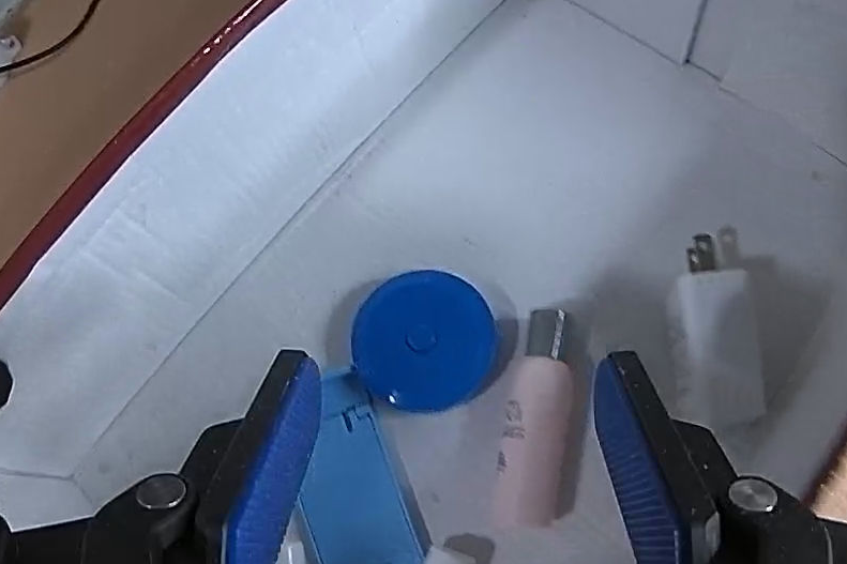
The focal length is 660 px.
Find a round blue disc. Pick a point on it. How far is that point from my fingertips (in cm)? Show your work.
Where the fingertips would meet: at (460, 376), depth ≈ 12.9 cm
Round blue disc: at (425, 338), depth ≈ 21.5 cm
Forward = object depth − fingertip depth = 21.5 − 12.9 = 8.6 cm
Right of the fingertips ≈ -1.1 cm
Down from the fingertips ≈ 1.1 cm
Straight-line distance = √(forward² + right² + down²) = √(8.6² + (-1.1)² + 1.1²) = 8.7 cm
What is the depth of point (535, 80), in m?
0.270
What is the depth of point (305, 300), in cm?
24.1
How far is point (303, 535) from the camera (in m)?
0.202
